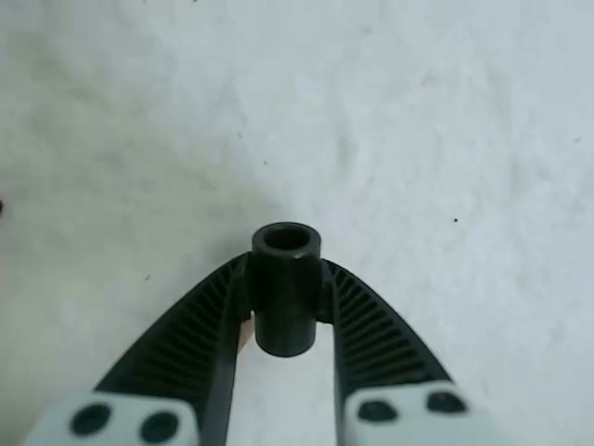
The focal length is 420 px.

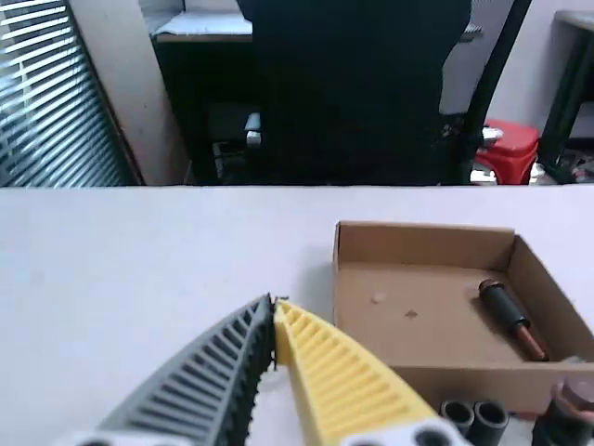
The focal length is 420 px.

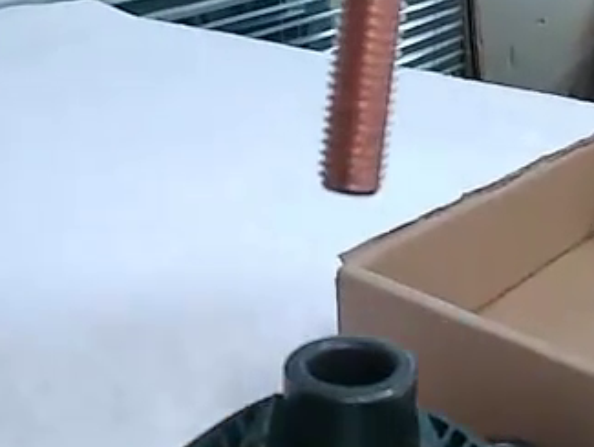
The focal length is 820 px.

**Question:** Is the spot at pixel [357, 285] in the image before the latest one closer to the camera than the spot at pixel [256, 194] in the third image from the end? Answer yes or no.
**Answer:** no

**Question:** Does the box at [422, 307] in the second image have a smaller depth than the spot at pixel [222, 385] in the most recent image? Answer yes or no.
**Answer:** no

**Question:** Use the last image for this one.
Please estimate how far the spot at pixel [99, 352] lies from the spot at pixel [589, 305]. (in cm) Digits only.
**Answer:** 15.9

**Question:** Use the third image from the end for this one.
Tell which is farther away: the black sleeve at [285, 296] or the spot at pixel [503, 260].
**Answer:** spot at pixel [503, 260]

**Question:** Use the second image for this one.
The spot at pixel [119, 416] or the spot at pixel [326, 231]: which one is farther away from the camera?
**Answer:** spot at pixel [326, 231]

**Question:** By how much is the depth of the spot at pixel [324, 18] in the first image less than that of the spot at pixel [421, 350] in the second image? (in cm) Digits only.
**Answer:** 18.9

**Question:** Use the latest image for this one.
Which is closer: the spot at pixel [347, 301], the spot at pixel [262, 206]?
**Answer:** spot at pixel [347, 301]

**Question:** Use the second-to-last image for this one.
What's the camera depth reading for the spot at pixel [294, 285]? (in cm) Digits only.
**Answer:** 38.4

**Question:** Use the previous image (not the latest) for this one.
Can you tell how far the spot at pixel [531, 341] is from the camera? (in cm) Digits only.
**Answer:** 32.2

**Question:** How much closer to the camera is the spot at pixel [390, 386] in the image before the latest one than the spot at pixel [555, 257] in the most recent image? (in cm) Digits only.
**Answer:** 19.8

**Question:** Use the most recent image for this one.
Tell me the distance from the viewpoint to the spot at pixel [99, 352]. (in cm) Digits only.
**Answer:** 26.8

